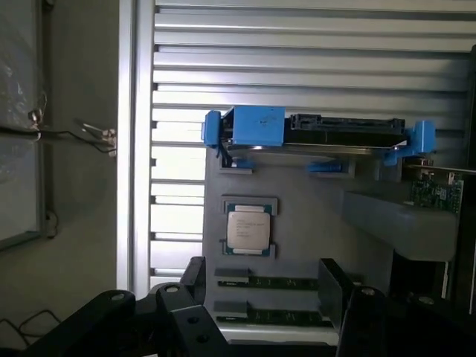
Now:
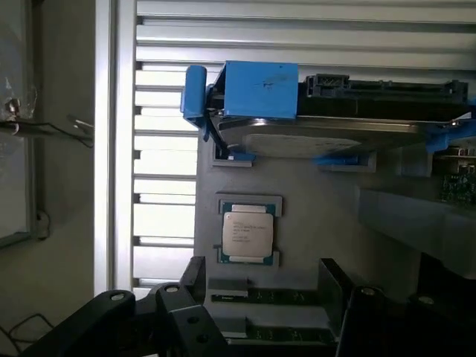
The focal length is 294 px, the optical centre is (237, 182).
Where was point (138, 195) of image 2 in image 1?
[154, 197]
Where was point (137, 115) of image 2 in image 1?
[153, 129]
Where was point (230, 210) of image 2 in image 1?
[233, 209]
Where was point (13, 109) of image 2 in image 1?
[35, 118]
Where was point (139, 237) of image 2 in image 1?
[155, 233]
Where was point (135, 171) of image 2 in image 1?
[152, 176]
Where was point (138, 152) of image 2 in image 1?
[154, 160]
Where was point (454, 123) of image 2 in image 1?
[395, 148]
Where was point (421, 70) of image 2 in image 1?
[396, 90]
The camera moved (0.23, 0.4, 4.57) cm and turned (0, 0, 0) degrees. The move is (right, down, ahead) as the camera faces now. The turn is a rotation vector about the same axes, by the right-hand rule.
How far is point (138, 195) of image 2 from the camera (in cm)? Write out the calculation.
In image 1: (154, 197)
Lens distortion: small
With the camera's turn undone = (154, 197) rotated by (0, 0, 0) degrees = (154, 197)
Shift in x = 154 - 138 = 16 px
Pixels from centre = 154 - 237 = -83 px
Depth = (focal length × move right - pixels from centre × move ahead) / shift = (294 × 0.23 - (-83) × 4.57) / 16 = (67.62 - (-379.31)) / 16 = 446.93 / 16 = 27.9 cm
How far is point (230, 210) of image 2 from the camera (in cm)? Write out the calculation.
In image 1: (233, 209)
Lens distortion: small
With the camera's turn undone = (233, 209) rotated by (0, 0, 0) degrees = (233, 209)
Shift in x = 233 - 230 = 3 px, too small to triangulate
Depth by eye ≈ 25.0 cm
